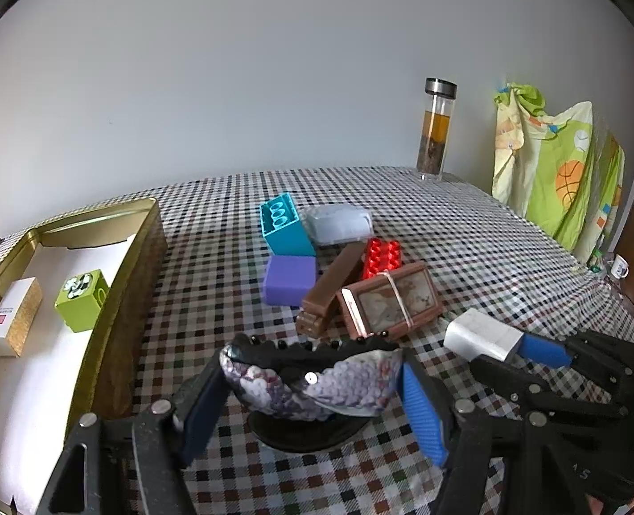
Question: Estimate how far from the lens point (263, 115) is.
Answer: 0.417 m

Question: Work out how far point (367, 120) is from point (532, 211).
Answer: 0.532 m

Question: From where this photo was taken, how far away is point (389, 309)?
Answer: 0.164 m

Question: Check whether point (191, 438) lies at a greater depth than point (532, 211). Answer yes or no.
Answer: No

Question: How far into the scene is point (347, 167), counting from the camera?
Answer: 0.518 m

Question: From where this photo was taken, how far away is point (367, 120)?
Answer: 0.477 m

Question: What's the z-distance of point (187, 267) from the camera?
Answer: 0.227 m

